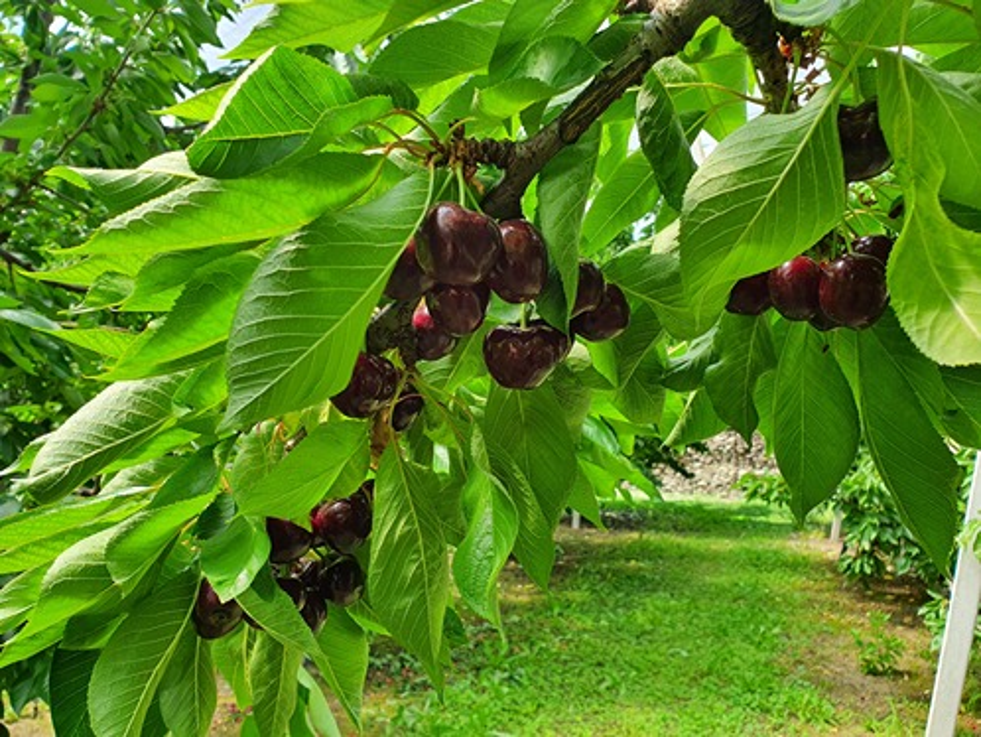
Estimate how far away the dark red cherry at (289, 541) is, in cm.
56.1
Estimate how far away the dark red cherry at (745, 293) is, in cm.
55.1
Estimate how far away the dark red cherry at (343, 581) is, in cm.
61.1
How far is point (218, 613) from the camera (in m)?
0.577
